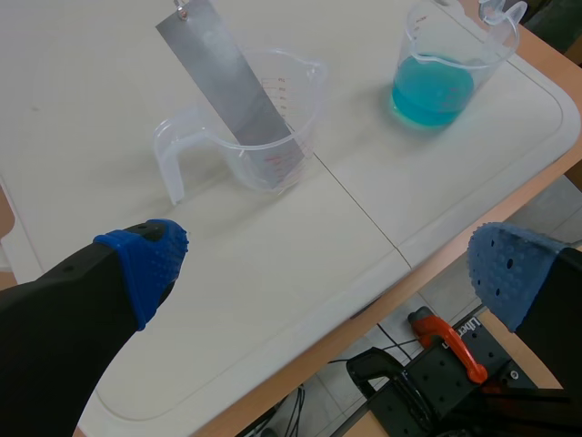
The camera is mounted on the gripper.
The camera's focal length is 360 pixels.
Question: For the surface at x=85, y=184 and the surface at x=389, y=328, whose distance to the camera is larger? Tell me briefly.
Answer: The surface at x=389, y=328, I'd say.

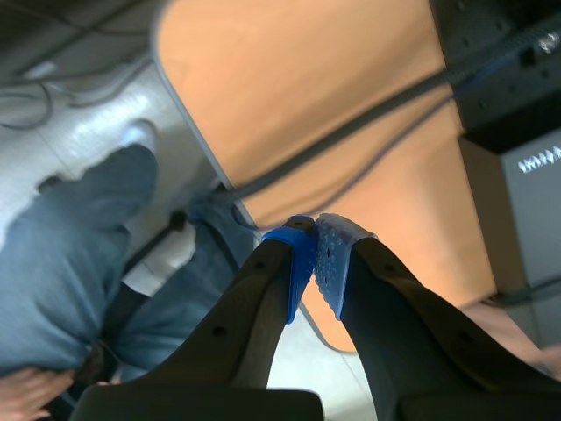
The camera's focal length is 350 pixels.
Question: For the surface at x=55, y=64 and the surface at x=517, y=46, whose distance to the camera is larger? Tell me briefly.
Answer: The surface at x=55, y=64, I'd say.

